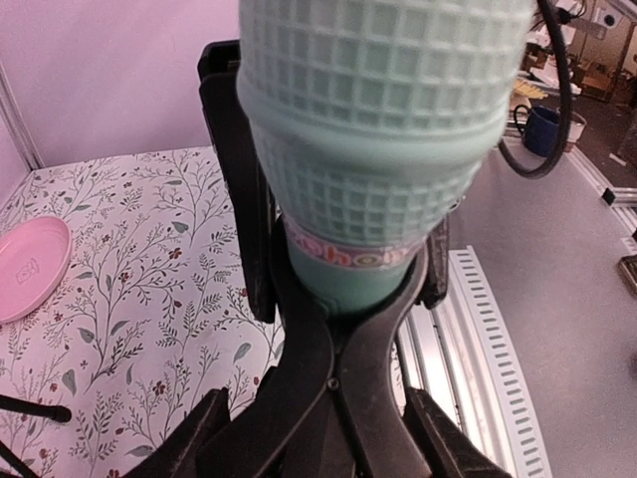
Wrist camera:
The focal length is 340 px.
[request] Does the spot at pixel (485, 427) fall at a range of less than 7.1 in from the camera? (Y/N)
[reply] N.
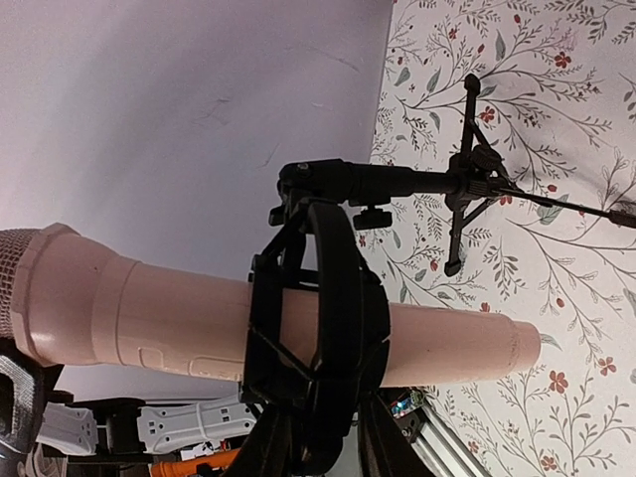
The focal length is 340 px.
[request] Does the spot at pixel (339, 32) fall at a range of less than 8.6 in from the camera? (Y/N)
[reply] N.
